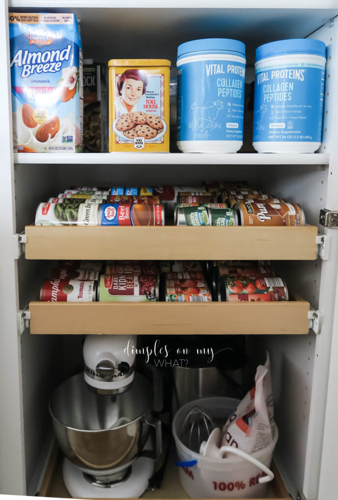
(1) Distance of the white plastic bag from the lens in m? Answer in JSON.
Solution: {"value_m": 1.32}
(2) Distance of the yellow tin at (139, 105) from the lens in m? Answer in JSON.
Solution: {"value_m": 1.20}
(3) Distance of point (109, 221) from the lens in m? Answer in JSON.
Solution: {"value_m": 1.22}
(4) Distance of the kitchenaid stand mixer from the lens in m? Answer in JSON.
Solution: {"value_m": 1.44}
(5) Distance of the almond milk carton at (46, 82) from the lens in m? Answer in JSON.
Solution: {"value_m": 1.19}
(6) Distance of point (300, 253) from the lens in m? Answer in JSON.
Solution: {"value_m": 1.22}
